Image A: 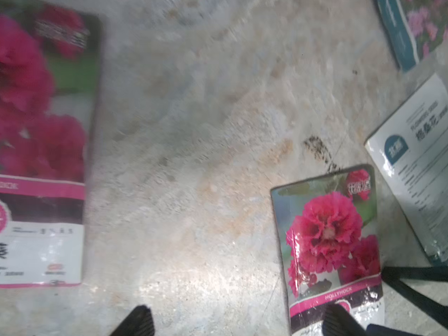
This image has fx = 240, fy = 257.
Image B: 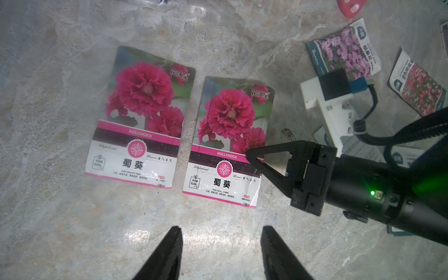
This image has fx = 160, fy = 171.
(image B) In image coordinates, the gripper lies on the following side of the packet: right.
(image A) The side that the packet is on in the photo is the right.
